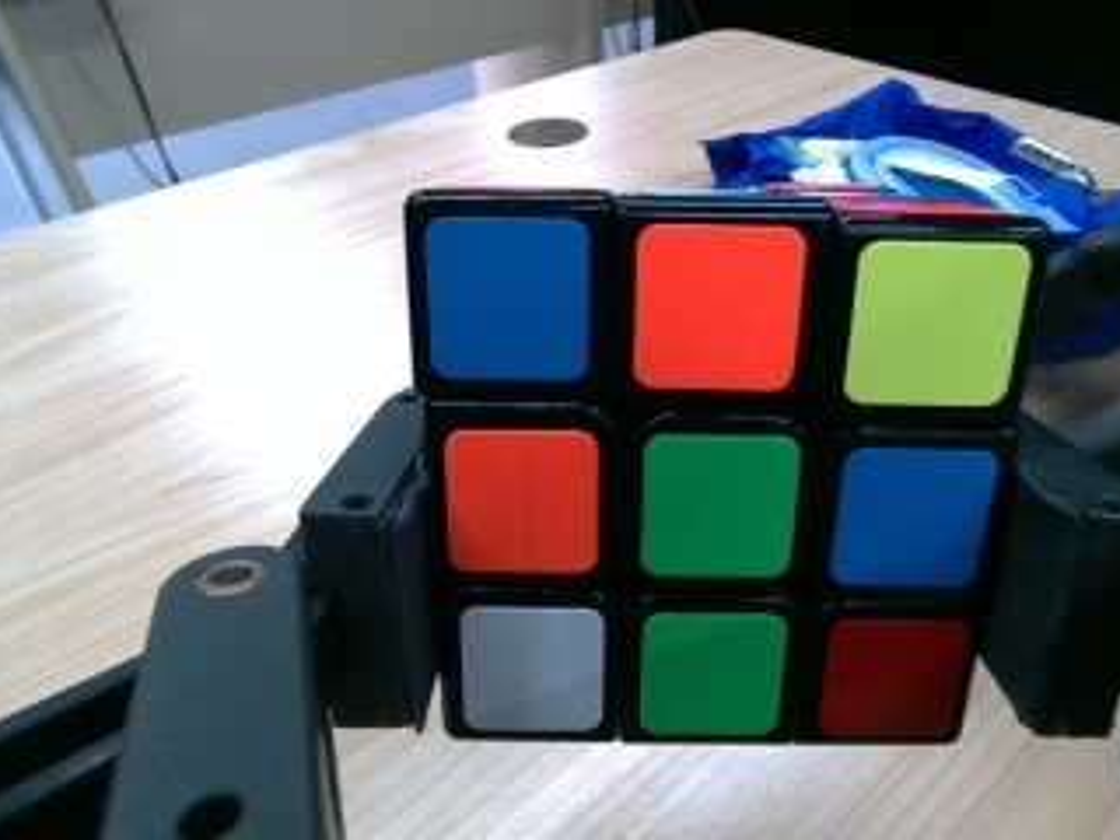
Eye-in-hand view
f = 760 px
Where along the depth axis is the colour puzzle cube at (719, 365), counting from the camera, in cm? 7.9 centimetres
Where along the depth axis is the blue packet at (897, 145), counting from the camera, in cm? 33.1 centimetres
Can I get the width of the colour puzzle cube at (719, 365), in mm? 63 millimetres
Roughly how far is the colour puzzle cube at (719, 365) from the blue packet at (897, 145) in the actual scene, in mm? 300 millimetres
